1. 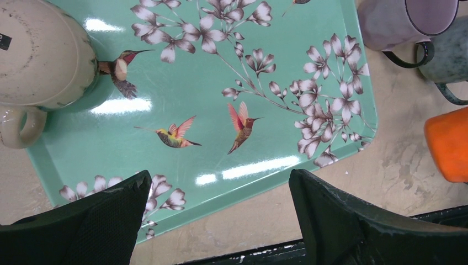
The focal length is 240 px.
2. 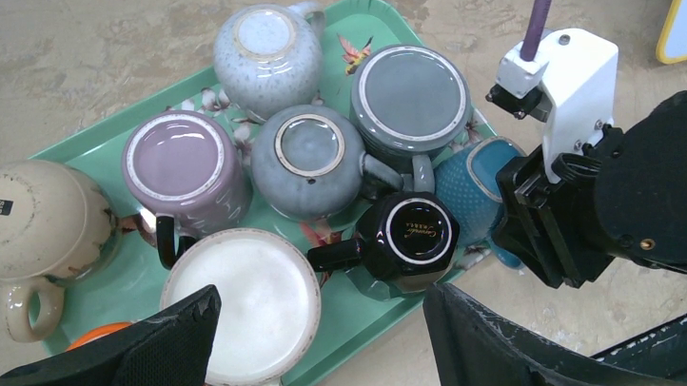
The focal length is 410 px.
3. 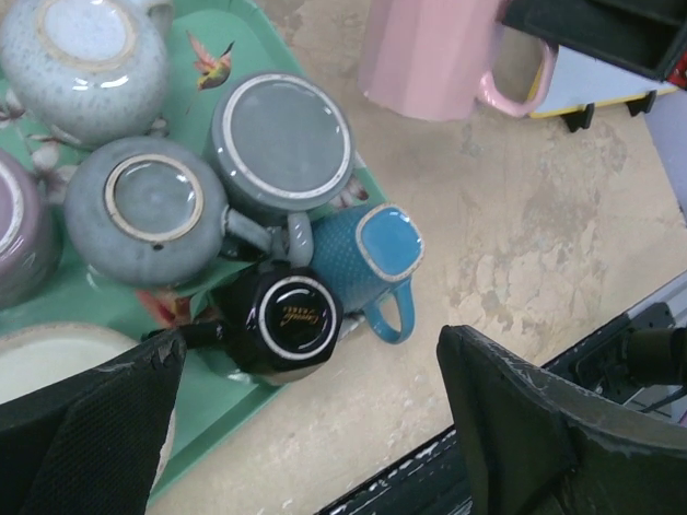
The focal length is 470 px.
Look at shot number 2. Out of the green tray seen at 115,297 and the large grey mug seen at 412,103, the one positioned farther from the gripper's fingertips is the green tray.
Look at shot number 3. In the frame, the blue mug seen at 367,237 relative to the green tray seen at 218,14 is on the right.
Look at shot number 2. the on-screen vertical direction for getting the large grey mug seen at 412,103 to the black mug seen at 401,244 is down
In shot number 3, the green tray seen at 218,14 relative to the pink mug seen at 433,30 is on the left.
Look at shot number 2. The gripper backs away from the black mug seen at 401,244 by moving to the left.
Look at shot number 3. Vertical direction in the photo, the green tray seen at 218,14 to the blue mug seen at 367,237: down.
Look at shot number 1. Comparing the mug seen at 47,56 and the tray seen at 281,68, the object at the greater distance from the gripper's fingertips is the tray.
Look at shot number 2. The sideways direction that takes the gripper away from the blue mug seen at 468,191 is left.
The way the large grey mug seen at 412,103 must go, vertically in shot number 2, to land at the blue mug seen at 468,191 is down.
